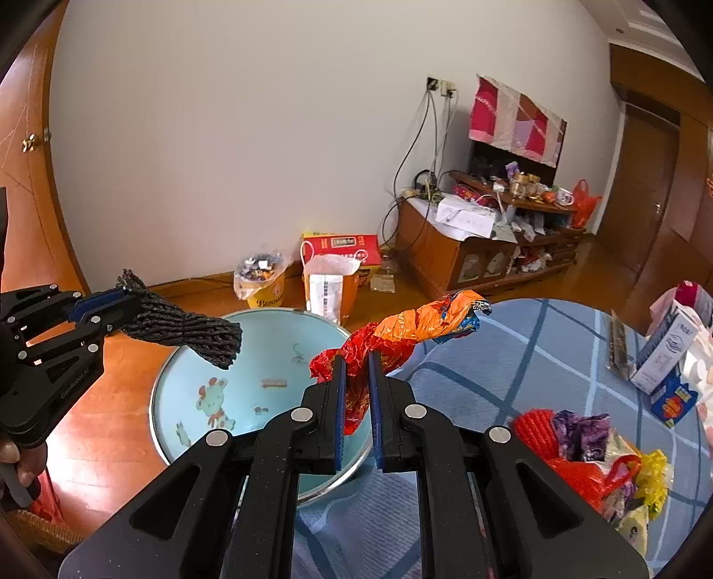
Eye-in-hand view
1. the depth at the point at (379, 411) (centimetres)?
approx. 7.7 centimetres
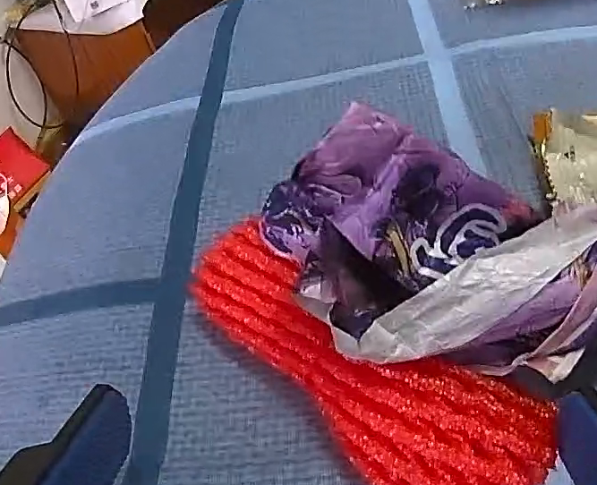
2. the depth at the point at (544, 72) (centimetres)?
approx. 21.8 centimetres
